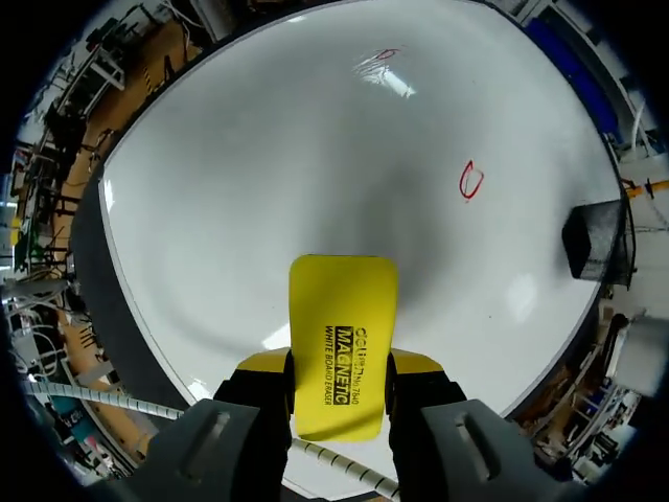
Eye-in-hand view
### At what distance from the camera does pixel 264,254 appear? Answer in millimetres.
158 mm

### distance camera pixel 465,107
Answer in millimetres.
156 mm

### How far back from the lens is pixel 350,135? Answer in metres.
0.157 m

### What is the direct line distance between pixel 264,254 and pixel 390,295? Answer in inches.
4.1 in

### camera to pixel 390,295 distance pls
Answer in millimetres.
89 mm

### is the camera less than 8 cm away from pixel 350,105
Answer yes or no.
no

